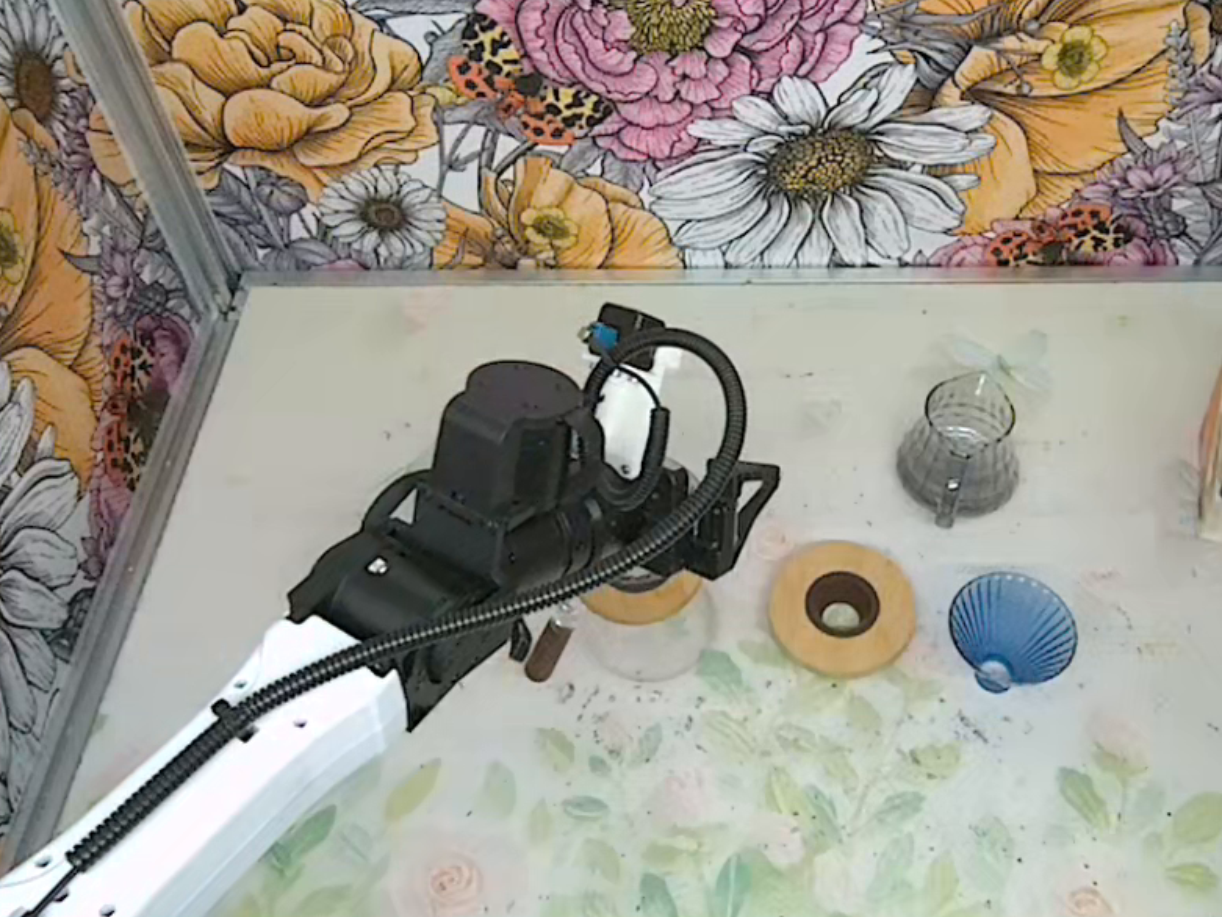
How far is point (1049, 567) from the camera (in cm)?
103.8
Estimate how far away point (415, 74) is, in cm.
109.5
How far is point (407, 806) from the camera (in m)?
0.885
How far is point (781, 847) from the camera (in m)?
0.869
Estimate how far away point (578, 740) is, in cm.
91.7
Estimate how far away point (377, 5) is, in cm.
103.8
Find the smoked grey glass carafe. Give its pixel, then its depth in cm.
(959, 465), 99.2 cm
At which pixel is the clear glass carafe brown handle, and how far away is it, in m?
(668, 648), 0.972 m
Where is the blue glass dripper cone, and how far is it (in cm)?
(1008, 629), 93.8 cm
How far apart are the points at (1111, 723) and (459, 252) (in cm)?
79.1
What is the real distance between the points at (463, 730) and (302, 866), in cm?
14.6
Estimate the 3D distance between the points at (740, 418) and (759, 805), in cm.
44.1
